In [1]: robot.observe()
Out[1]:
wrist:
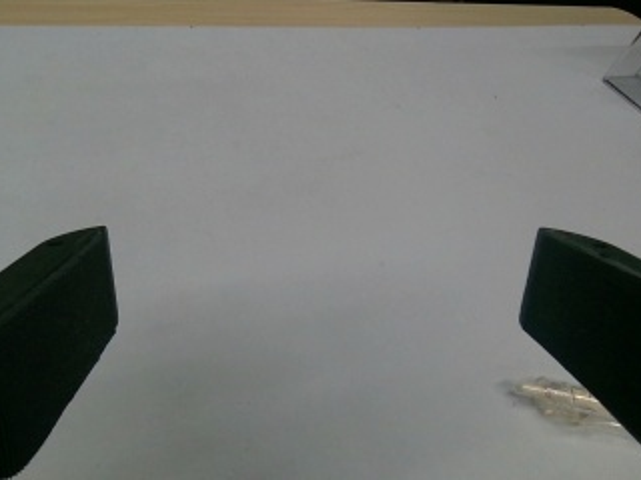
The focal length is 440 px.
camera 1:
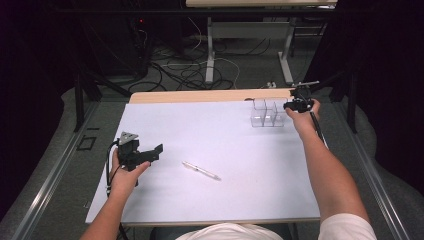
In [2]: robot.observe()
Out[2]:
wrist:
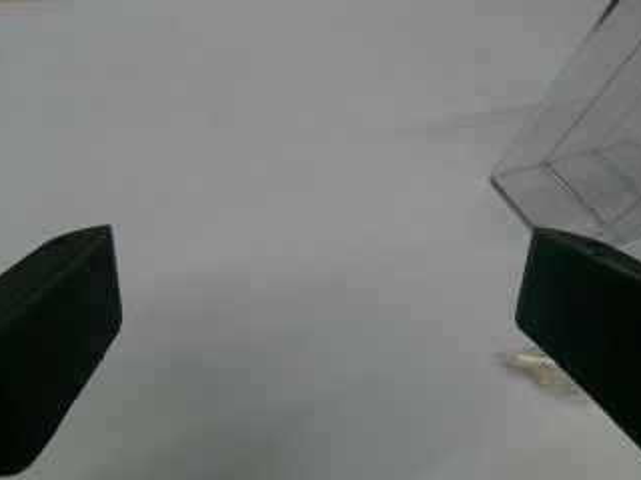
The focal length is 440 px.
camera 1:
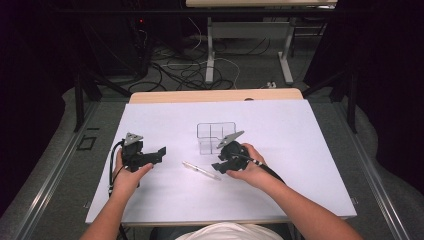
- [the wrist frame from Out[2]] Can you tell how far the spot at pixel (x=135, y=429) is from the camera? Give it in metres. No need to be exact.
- Roughly 0.14 m from the viewpoint.
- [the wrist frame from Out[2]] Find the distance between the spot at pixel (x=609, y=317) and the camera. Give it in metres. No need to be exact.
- 0.08 m.
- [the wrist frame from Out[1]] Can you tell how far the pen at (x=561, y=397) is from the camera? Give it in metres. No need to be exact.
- Roughly 0.19 m.
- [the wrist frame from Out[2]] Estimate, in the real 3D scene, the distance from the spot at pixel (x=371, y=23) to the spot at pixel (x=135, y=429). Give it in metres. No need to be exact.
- Roughly 0.31 m.
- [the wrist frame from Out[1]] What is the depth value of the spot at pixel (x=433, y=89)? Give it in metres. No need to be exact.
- About 0.33 m from the camera.
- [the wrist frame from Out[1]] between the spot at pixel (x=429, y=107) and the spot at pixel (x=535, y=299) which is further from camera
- It's the spot at pixel (x=429, y=107).
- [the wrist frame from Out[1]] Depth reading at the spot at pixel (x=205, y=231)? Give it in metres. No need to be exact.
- 0.20 m or so.
